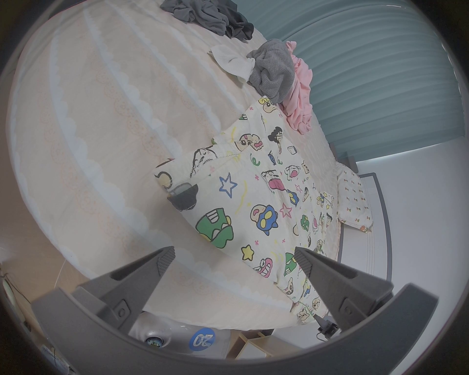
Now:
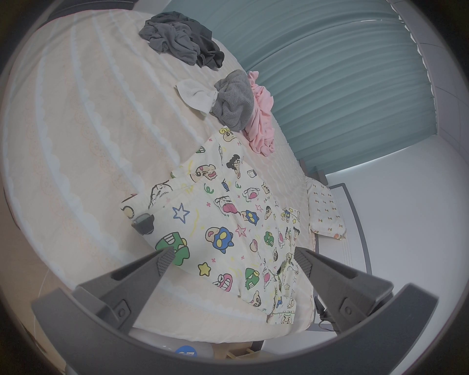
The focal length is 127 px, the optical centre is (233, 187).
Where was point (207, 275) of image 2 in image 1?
[250, 259]
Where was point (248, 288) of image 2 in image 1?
[284, 275]
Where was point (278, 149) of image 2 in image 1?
[312, 129]
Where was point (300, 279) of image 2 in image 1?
hidden
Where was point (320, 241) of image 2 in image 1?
[345, 232]
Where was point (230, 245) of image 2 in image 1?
[274, 226]
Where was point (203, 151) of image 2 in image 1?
[246, 118]
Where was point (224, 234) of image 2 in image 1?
[270, 213]
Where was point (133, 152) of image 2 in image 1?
[168, 113]
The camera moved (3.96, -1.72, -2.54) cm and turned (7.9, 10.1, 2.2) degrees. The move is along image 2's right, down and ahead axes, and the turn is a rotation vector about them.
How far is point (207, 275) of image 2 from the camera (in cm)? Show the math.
Match in image 1: (250, 259)
Lens distortion: too large to triangulate
Depth ≈ 16.5 cm
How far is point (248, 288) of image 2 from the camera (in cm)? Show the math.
Match in image 1: (284, 275)
Lens distortion: too large to triangulate
Depth ≈ 21.9 cm
